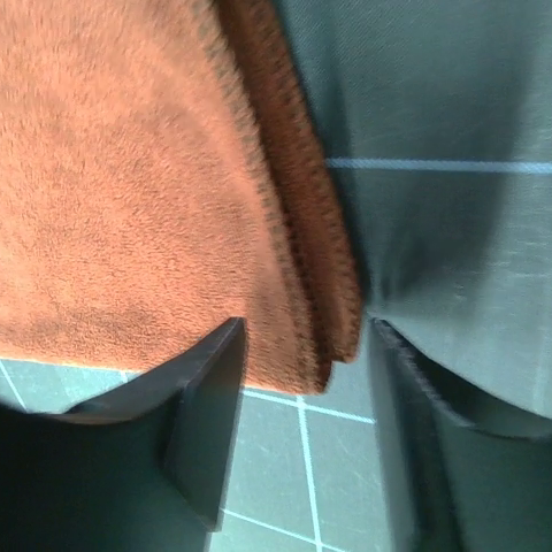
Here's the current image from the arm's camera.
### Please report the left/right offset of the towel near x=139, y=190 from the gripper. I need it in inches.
2.2 to the left

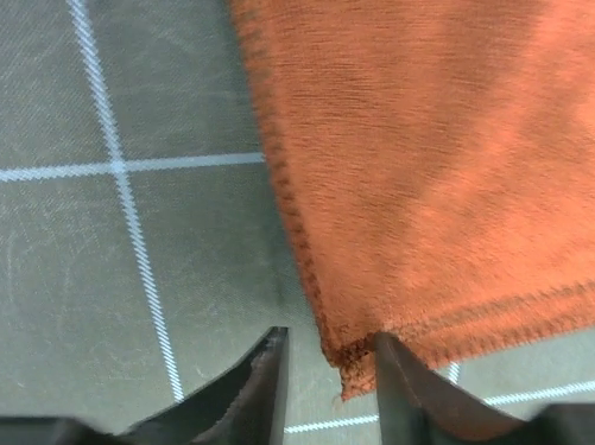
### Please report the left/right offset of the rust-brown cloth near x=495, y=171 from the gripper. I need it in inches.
2.0 to the right

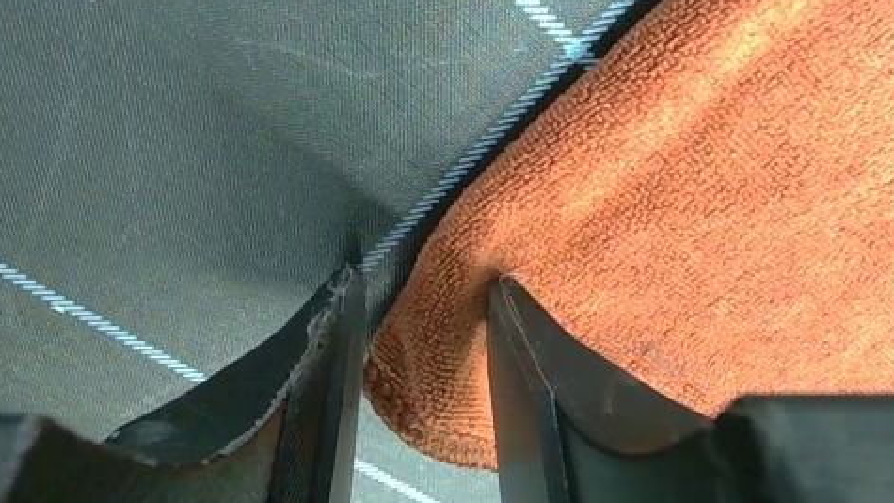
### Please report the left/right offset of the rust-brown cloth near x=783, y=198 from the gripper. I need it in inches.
2.9 to the right

